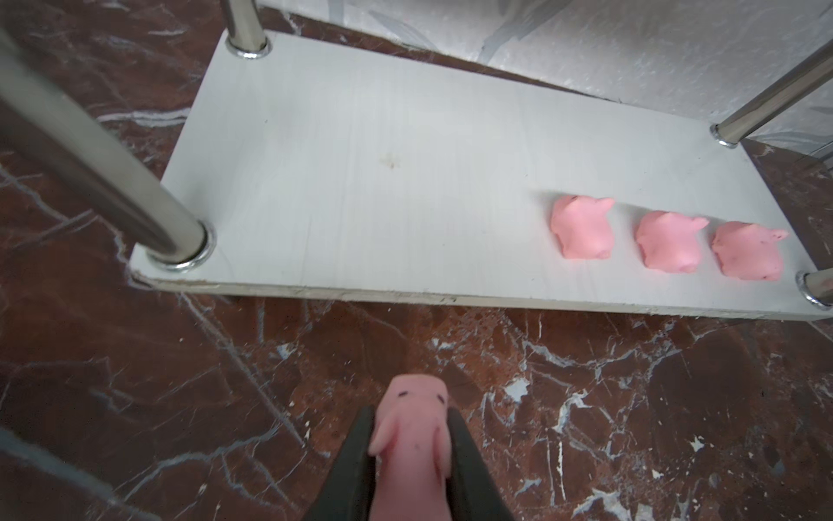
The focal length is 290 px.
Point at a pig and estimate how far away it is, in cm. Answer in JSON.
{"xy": [666, 232], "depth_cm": 20.0}
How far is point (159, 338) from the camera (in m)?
0.191
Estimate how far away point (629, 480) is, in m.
0.215
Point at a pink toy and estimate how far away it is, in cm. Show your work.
Location: (412, 438)
Edge pixels: (368, 447), (450, 447)
Size in the image = 450 − 368 = 82 px
True size ≈ 2.1 cm
Distance = focal length × true size / size in the image = 290 × 2.1 / 82 = 7.4 cm
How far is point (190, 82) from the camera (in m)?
0.278
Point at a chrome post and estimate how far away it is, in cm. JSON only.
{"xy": [79, 142], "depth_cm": 8.8}
